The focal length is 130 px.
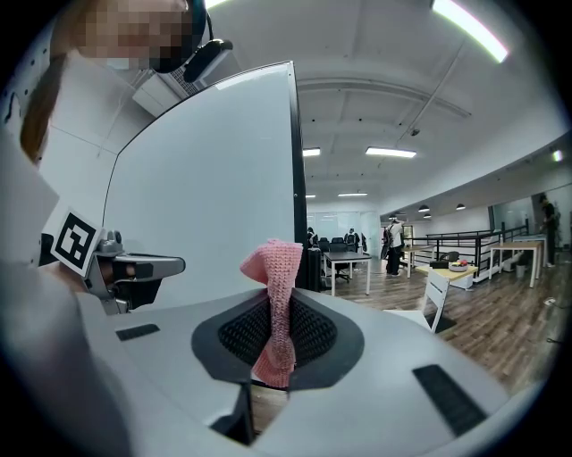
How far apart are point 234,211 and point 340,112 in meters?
3.061

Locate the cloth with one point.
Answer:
(275, 298)

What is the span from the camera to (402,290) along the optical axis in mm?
2015

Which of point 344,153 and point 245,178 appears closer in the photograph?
point 245,178

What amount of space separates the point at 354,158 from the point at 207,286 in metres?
4.559

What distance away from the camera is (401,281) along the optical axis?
96.20 inches

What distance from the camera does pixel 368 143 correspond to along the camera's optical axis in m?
2.839

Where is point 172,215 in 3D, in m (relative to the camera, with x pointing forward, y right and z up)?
(0.286, -0.284, 0.021)

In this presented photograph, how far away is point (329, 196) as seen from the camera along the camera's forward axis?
4.484 meters

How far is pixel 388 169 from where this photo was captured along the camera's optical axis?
3.719 m

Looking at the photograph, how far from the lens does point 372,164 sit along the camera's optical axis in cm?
373.1

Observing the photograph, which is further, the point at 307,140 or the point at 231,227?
the point at 307,140

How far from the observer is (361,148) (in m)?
3.097

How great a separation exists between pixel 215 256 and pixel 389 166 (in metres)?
5.236

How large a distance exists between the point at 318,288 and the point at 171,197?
401 millimetres

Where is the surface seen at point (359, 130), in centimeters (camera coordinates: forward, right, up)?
(249.1, 173.9, 213.9)

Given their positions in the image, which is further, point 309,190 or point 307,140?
point 309,190

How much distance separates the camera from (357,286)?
2627 mm
